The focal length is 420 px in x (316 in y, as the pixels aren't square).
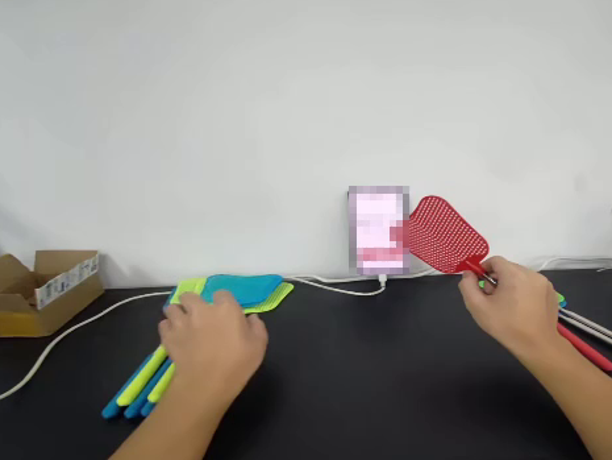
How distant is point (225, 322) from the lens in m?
0.40

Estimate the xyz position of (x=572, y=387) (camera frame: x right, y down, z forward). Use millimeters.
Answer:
(217, 170, 294)

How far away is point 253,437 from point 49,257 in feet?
1.53

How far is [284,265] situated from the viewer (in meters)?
0.66

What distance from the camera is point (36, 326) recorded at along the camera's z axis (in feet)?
1.93

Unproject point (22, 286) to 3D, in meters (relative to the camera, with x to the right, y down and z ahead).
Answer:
(-0.372, 0.105, 0.666)

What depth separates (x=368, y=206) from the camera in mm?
603

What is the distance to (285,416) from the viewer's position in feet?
1.54

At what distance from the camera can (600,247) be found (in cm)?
61.6

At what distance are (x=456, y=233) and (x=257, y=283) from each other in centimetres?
34.2

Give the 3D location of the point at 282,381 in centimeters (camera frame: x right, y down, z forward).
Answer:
(-2.6, 23.7, 49.8)

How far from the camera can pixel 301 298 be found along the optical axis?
1.992 ft

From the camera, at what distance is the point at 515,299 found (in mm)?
346

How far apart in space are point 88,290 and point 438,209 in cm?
52.6

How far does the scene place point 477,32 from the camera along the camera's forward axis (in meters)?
0.52
